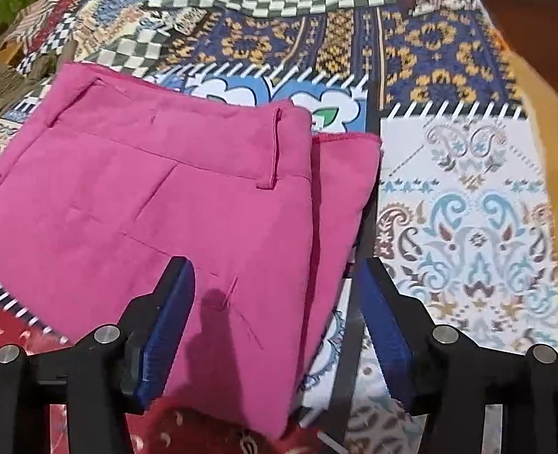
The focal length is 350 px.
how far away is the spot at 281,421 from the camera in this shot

12.1 centimetres.

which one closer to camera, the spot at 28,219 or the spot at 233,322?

The spot at 233,322.

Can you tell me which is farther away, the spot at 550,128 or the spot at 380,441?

The spot at 550,128.

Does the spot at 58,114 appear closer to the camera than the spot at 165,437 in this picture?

No.

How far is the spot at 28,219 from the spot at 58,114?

9.8 centimetres.

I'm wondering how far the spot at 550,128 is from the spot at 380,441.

20.8 centimetres.

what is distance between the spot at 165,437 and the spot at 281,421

4.8 centimetres.

